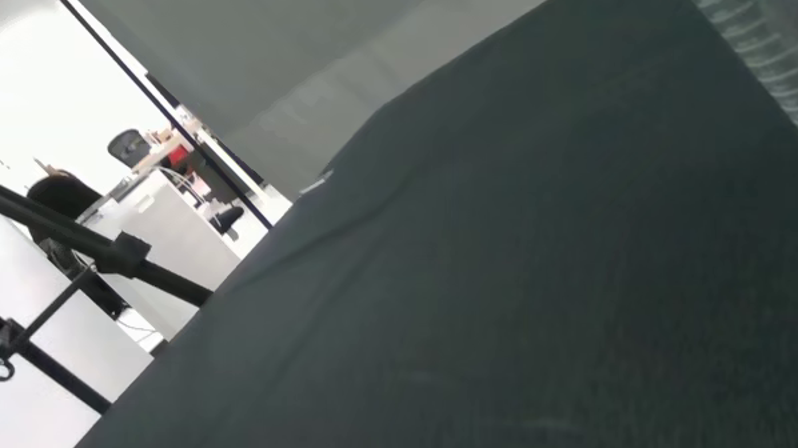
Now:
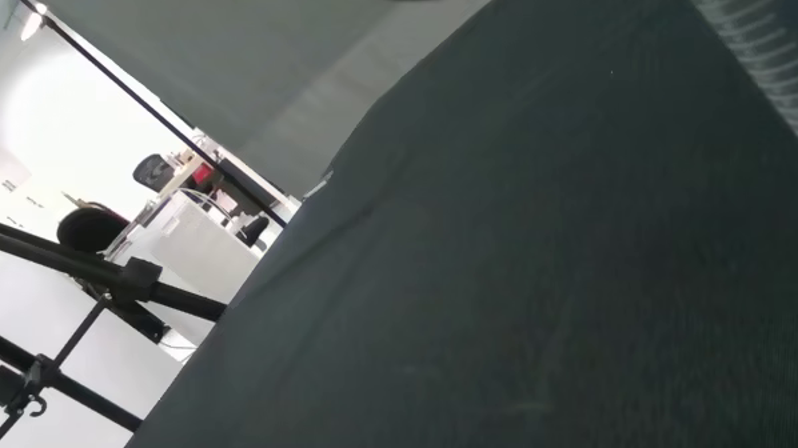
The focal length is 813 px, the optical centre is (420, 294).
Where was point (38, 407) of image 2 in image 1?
[5, 372]
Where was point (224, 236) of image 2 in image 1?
[198, 221]
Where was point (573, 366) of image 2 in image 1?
[598, 389]
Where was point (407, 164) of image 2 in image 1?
[416, 173]
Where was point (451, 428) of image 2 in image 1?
[466, 437]
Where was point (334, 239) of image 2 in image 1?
[334, 238]
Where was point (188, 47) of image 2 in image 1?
[188, 28]
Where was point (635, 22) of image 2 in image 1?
[664, 64]
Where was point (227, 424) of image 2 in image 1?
[214, 410]
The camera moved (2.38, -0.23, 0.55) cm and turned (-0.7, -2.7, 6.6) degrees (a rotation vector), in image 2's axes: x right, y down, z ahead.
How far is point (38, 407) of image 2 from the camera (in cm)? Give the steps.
Same point in image 1: (5, 372)
Lens distortion: small
With the camera's turn undone = (5, 372) rotated by (0.7, 2.7, -6.6) degrees = (63, 404)
Shift in x = 63 - 38 = 25 px
Pixels from centre = 63 - 420 = -357 px
Depth = (focal length * move right - pixels from centre * move ahead) / shift = (813 * 2.38 - (-357) * 0.55) / 25 = (1934.94 - (-196.35)) / 25 = 2131.29 / 25 = 85.3 cm
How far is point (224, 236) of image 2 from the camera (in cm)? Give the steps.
Same point in image 1: (198, 221)
Lens distortion: small
With the camera's turn undone = (198, 221) rotated by (0.7, 2.7, -6.6) degrees = (231, 235)
Shift in x = 231 - 224 = 7 px, too small to triangulate
Depth ≈ 276.9 cm
